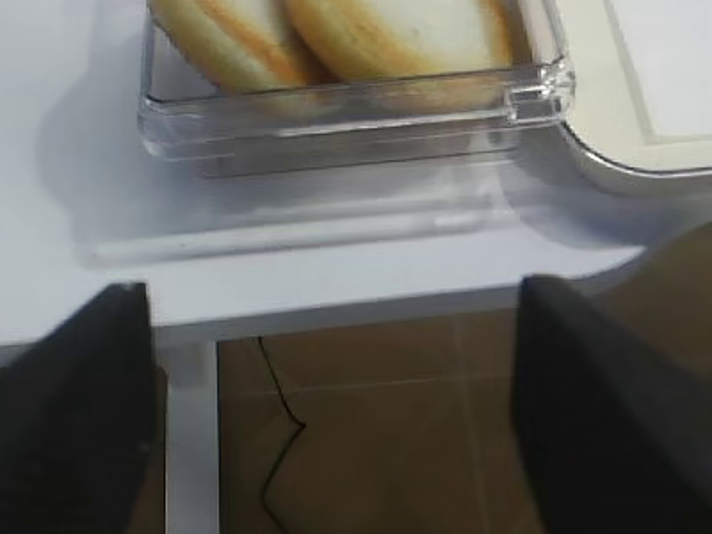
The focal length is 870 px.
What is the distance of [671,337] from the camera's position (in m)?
1.14

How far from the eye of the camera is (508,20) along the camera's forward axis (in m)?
0.30

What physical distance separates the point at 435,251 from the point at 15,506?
0.22 m

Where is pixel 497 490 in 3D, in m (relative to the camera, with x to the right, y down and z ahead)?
(0.165, 0.259, 1.070)

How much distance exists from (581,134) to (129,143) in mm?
161

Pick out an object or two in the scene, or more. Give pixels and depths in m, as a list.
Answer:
- table leg (193, 490): 1.020 m

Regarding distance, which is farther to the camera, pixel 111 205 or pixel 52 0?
pixel 52 0

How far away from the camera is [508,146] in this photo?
307 millimetres

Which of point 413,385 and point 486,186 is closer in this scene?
point 486,186

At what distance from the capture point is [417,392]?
3.656ft

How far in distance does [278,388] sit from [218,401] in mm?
77

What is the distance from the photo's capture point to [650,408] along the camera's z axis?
0.09 metres

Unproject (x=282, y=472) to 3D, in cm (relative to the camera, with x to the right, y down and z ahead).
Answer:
(-8.9, 24.4, 107.7)

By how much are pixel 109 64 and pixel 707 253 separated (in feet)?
3.40

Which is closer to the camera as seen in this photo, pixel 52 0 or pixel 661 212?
pixel 661 212

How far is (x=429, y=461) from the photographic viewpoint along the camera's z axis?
3.549ft

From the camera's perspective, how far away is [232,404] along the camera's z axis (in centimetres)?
111.8

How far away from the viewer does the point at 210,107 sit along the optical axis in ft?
0.84
